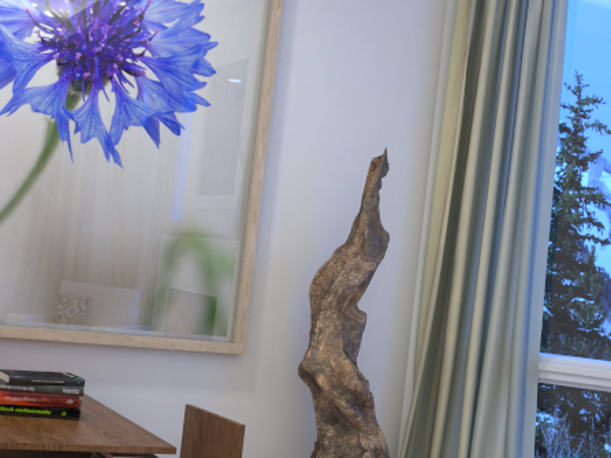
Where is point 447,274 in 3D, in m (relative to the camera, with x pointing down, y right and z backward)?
(0.14, 0.45, -3.82)

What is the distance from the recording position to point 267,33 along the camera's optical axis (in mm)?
3641

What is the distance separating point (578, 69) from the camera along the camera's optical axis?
3.82 m

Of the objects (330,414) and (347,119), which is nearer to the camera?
(330,414)

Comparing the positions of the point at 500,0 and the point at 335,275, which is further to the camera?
the point at 500,0

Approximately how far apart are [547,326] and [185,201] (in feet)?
3.96

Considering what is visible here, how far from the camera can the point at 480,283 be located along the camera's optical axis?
3705 mm

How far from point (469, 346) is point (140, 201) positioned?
1093mm

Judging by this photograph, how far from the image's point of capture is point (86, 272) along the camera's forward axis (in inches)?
135

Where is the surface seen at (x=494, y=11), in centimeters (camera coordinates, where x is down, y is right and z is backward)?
(-68, 59, -376)

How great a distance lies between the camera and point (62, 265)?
3.41 m

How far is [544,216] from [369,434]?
88 cm

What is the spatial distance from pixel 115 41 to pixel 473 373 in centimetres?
145

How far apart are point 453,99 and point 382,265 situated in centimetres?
57

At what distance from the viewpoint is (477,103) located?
375cm

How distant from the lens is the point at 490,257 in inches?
146

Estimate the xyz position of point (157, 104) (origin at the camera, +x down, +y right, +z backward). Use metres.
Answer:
(-0.36, -0.42, -3.51)

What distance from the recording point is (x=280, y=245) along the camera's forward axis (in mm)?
3683

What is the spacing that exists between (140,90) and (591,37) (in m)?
1.43

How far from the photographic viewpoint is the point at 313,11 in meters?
3.71

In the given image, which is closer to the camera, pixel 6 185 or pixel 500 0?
pixel 6 185
